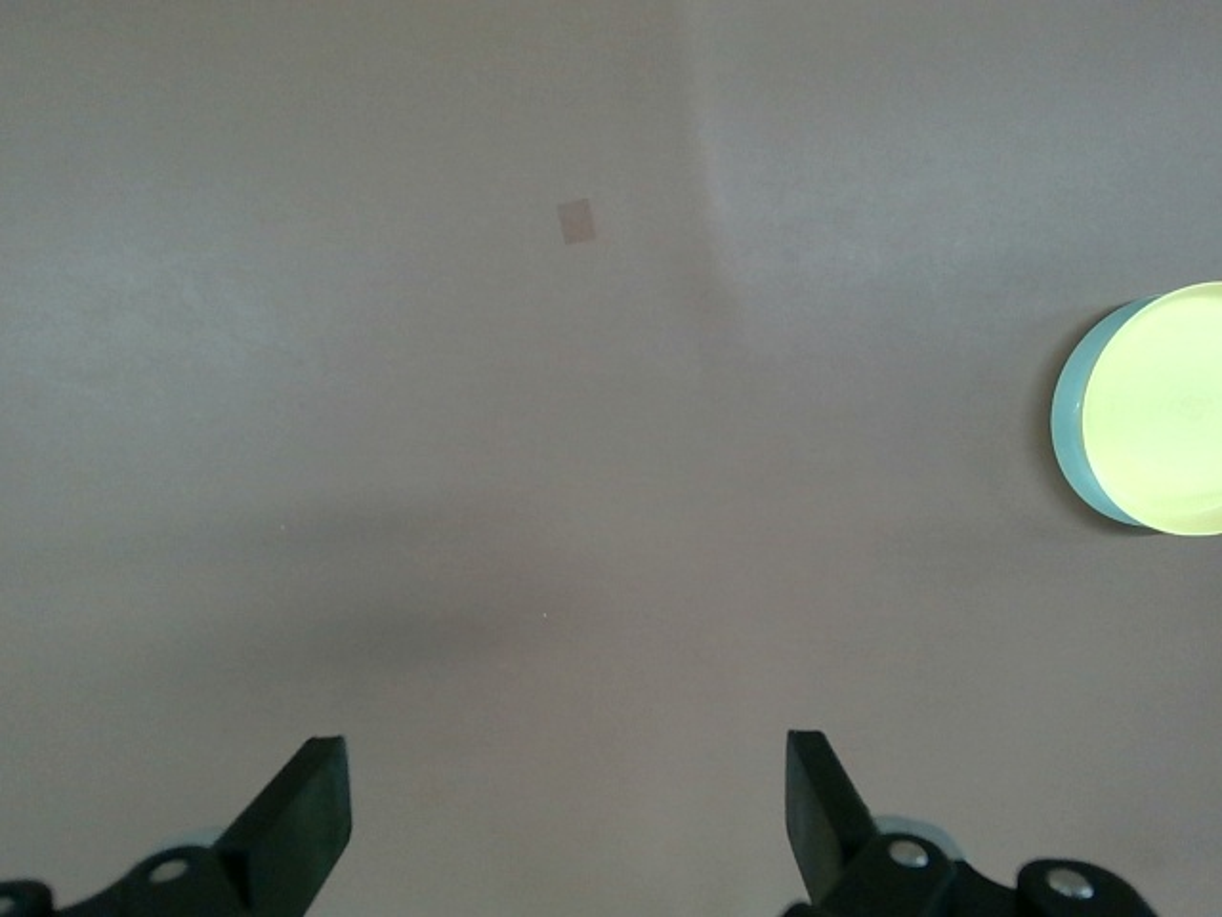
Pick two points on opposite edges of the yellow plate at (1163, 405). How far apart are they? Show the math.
True span ≈ 16.3 cm
Opposite edges: (1136, 302), (1136, 524)
Apparent span = 524 - 302 = 222 px
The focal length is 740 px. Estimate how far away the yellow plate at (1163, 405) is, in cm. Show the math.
Depth = focal length · true span / apparent span = 740 · 16.3 / 222 = 54.3 cm
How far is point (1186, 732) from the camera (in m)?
0.609
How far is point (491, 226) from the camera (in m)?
0.551
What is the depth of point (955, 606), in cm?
59.3
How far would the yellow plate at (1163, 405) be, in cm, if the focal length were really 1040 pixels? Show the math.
Depth = focal length · true span / apparent span = 1040 · 16.3 / 222 = 76.4 cm
